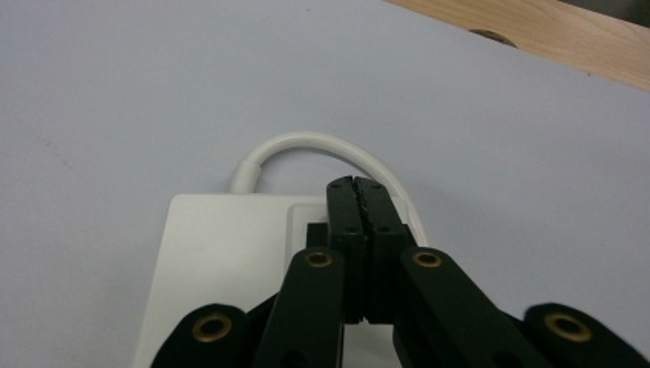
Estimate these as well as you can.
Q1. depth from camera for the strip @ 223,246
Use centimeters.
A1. around 11 centimeters

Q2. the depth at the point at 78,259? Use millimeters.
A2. around 131 millimeters

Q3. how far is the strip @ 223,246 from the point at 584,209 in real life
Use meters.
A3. around 0.16 meters

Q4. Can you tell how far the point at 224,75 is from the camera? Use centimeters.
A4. around 18 centimeters

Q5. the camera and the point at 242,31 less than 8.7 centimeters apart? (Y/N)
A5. N

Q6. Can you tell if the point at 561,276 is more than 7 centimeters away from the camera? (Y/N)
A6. Y

